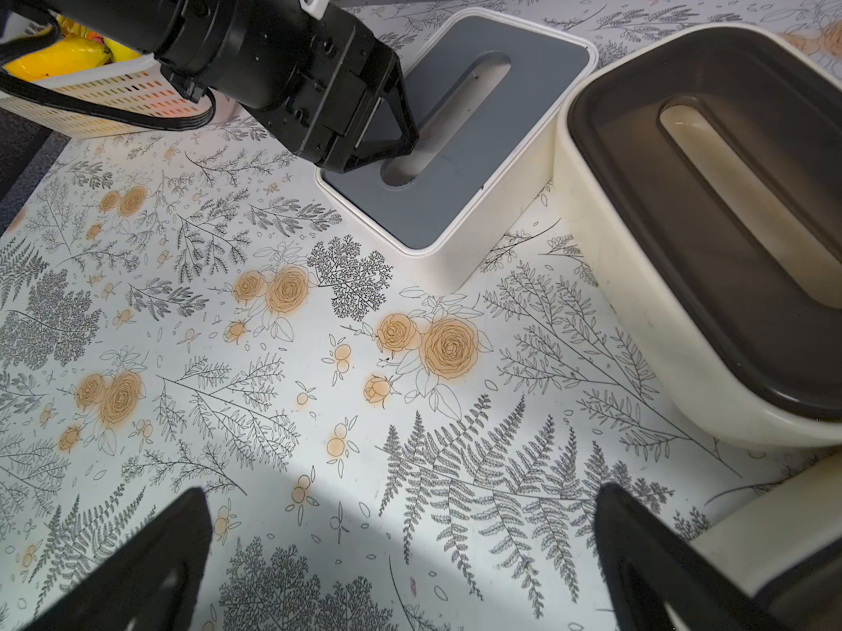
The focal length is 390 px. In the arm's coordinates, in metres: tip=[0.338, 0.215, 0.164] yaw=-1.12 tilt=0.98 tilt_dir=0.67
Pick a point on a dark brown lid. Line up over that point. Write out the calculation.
Dark brown lid: pixel (740, 224)
Where the gripper would land: (483, 505)
Error right in the image ≈ 0.133 m
Error up in the image ≈ 0.105 m
Image right, in the arm's axes = (cos(yaw), sin(yaw)) = (cos(-1.12), sin(-1.12)) = (0.436, -0.900)
Image up, in the arm's axes = (-sin(yaw), cos(yaw)) = (0.900, 0.436)
Move = error right * image right + error up * image up = 0.133 * (0.436, -0.900) + 0.105 * (0.900, 0.436) = (0.152, -0.074) m
Target = tip + move = (0.338, 0.215) + (0.152, -0.074) = (0.490, 0.141) m
Distance to move = sqrt(0.152^2 + (-0.074)^2) = 0.169 m
Already lined up (within 0.02 m)? 0.169 >= 0.02, so no
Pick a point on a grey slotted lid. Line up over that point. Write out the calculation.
Grey slotted lid: pixel (486, 133)
Where the gripper would land: (483, 505)
Error right in the image ≈ 0.029 m
Error up in the image ≈ 0.196 m
Image right, in the arm's axes = (cos(yaw), sin(yaw)) = (cos(-1.12), sin(-1.12)) = (0.436, -0.900)
Image up, in the arm's axes = (-sin(yaw), cos(yaw)) = (0.900, 0.436)
Move = error right * image right + error up * image up = 0.029 * (0.436, -0.900) + 0.196 * (0.900, 0.436) = (0.189, 0.059) m
Target = tip + move = (0.338, 0.215) + (0.189, 0.059) = (0.527, 0.274) m
Distance to move = sqrt(0.189^2 + 0.059^2) = 0.198 m
Already lined up (within 0.02 m)? 0.198 >= 0.02, so no
